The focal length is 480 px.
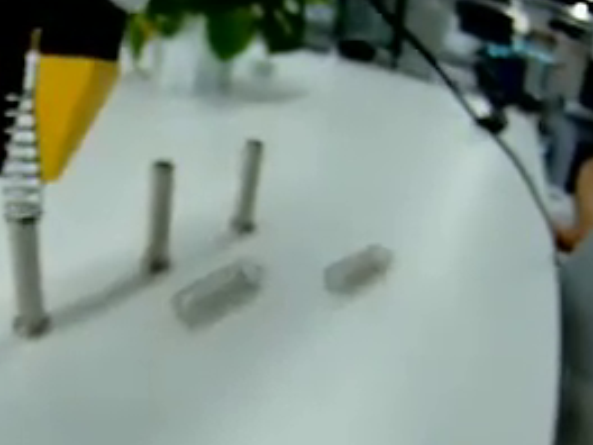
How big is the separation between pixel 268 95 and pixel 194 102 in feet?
0.594

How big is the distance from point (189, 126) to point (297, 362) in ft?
1.248

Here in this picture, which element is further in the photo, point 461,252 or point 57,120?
point 461,252

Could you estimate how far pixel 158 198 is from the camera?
22.7cm

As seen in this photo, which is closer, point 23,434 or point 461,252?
point 23,434

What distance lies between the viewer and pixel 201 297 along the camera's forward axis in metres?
0.217

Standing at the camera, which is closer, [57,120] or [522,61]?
[57,120]

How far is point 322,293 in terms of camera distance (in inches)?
10.15

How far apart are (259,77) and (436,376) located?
86.3cm

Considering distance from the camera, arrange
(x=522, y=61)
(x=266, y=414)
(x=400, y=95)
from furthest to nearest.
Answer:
(x=522, y=61) → (x=400, y=95) → (x=266, y=414)

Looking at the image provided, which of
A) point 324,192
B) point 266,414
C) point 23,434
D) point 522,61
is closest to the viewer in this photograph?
point 23,434

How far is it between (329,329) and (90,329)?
11.2cm

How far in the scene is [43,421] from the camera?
138 mm

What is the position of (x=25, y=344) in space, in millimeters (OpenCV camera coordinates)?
(-109, 51, 169)

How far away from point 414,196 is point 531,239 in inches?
4.89

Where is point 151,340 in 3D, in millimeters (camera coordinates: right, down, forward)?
(-61, 51, 193)

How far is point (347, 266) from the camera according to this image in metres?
0.269

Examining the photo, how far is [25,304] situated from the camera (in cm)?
16.7

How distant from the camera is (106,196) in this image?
1.035 feet

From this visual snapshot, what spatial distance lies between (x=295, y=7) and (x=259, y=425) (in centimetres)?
72.5

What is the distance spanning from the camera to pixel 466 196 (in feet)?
1.598

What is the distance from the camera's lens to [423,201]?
0.437m

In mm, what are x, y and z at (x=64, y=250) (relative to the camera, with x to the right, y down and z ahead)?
(-127, 15, 241)
